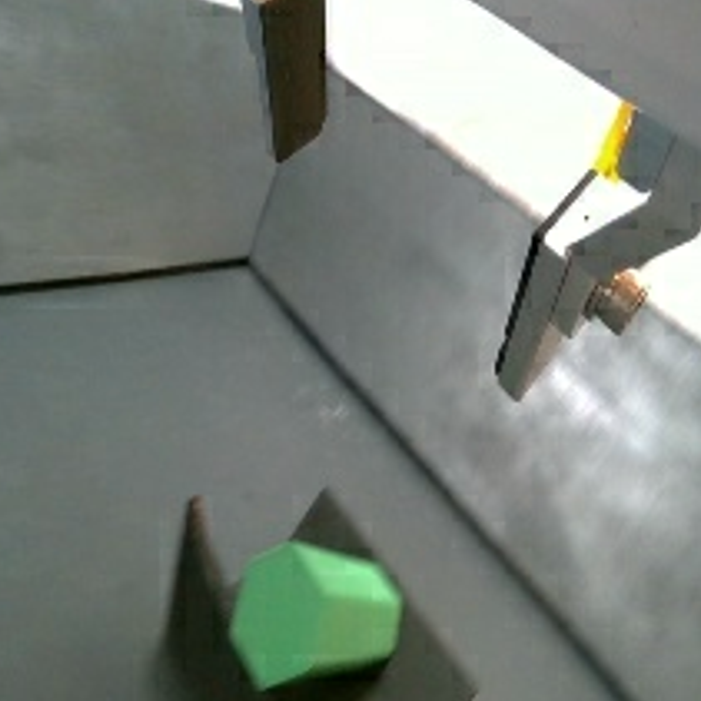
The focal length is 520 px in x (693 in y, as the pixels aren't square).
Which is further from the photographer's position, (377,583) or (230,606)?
(377,583)

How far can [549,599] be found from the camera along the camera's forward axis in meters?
0.36

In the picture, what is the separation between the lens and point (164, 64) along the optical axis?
0.48 meters

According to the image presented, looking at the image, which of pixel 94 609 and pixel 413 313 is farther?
pixel 413 313

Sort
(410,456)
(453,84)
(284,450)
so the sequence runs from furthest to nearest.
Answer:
(453,84) > (410,456) > (284,450)

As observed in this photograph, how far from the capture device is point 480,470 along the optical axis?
407mm

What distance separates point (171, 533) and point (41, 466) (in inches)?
3.18

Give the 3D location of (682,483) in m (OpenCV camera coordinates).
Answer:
(0.240, 0.072, 0.368)

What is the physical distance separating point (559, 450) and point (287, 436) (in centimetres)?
20.9

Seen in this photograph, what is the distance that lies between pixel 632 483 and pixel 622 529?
0.03 meters

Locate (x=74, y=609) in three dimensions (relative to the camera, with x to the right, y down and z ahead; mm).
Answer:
(-136, 96, 258)

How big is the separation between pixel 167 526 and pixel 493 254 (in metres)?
0.32

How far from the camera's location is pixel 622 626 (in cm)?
34.9

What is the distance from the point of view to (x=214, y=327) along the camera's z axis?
0.46 m

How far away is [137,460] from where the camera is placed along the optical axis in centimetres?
33.3

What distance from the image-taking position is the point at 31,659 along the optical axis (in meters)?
0.24

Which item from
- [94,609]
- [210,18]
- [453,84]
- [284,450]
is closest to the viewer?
[94,609]

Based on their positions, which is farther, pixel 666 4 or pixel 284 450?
pixel 284 450

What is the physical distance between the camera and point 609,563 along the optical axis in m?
0.36

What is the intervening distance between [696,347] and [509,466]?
0.16m

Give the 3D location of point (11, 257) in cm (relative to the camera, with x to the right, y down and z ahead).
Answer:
(-25.3, -5.2, 38.9)

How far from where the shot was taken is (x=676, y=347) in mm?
402

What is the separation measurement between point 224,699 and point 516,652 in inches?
7.82
